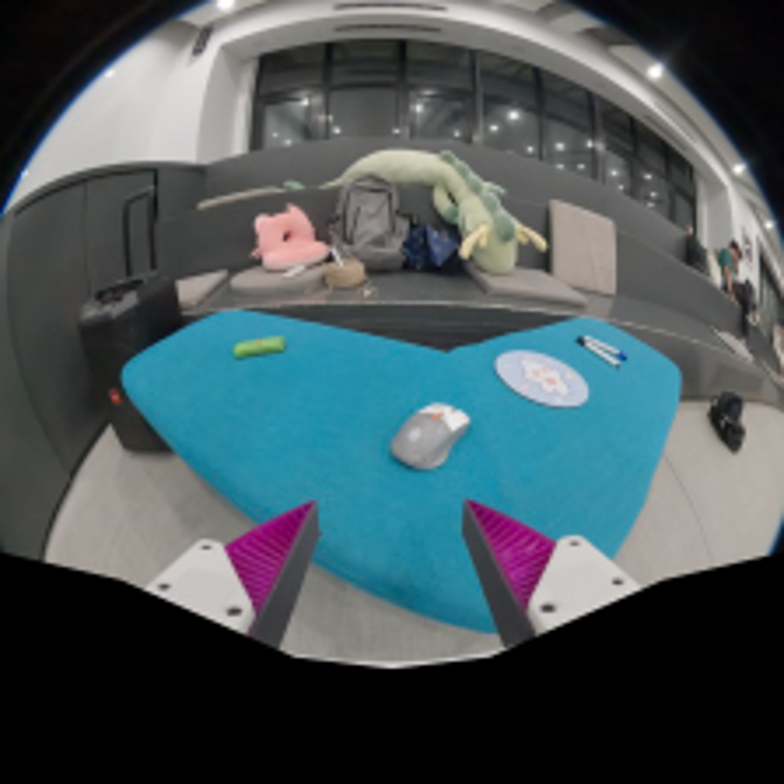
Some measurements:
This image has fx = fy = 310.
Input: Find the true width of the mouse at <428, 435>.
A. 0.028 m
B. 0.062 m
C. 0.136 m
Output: B
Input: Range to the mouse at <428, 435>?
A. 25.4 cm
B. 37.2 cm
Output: B
